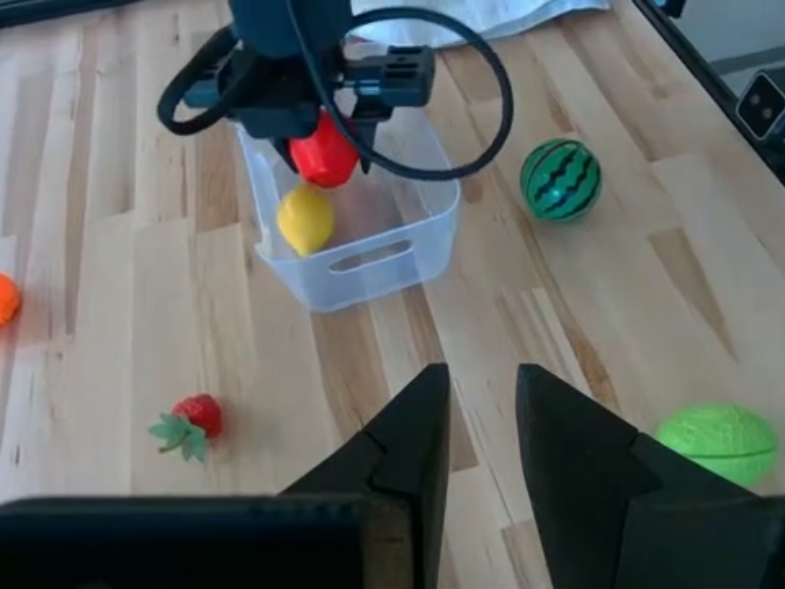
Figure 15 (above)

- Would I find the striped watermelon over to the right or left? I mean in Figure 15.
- Right.
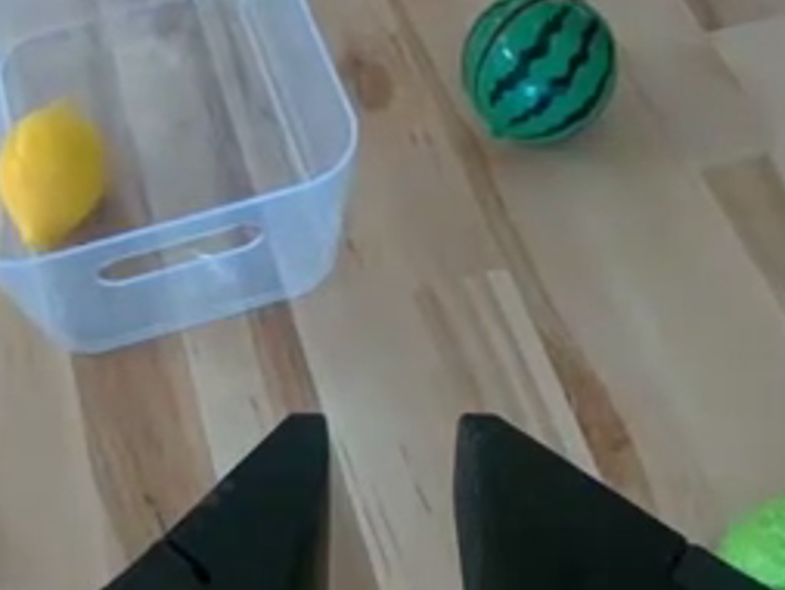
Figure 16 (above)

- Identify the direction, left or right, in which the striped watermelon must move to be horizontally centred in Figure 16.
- Left.
